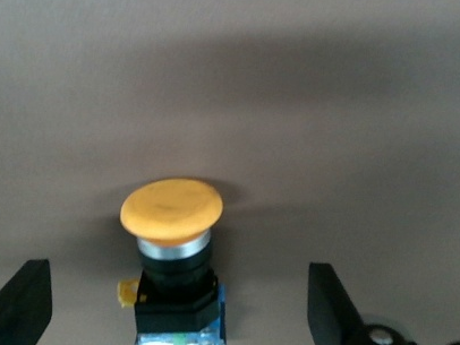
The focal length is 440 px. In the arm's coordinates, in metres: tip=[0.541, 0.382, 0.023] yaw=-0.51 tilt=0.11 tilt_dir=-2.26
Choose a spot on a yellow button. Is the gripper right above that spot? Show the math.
Yellow button: at (168, 213)
Spot straight below the gripper: (183, 270)
Error right in the image ≈ -0.005 m
Error up in the image ≈ 0.023 m
Image right, in the arm's axes = (cos(yaw), sin(yaw)) = (cos(-0.51), sin(-0.51)) = (0.873, -0.488)
Image up, in the arm's axes = (-sin(yaw), cos(yaw)) = (0.488, 0.873)
Move = error right × image right + error up × image up = -0.005 × (0.873, -0.488) + 0.023 × (0.488, 0.873) = (0.007, 0.023) m
Goal = tip + move = (0.541, 0.382) + (0.007, 0.023) = (0.548, 0.405) m
Length of the move = √(0.007² + 0.023²) = 0.024 m
Lined up (within 0.02 m)? 0.024 ≥ 0.02, so no
